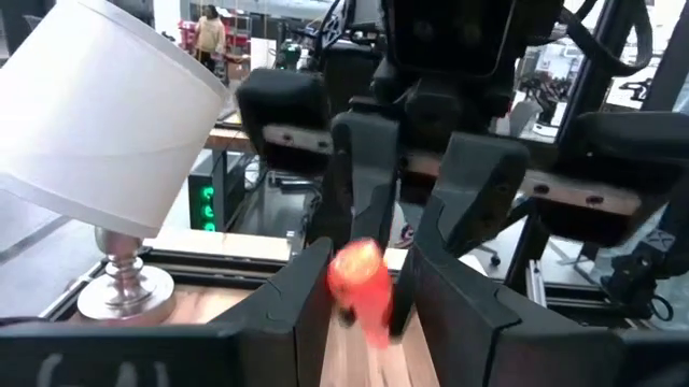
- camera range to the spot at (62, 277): 1.776 meters
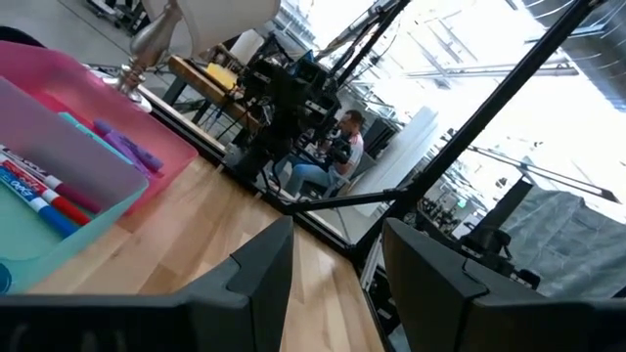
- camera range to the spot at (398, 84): 4.509 meters
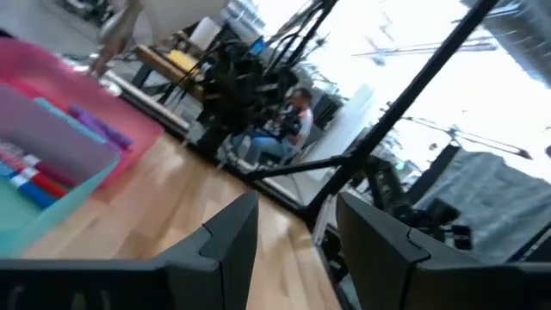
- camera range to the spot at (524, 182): 1.968 meters
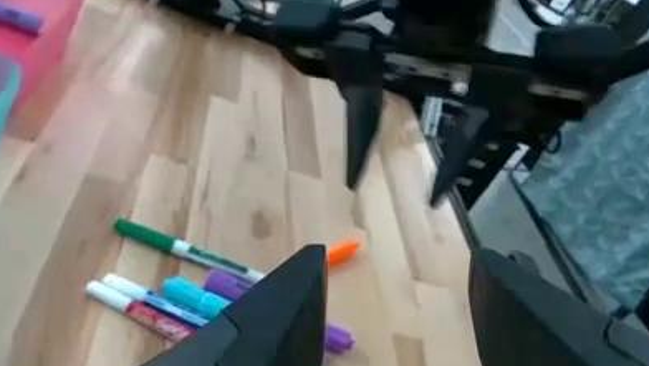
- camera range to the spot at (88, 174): 0.452 meters
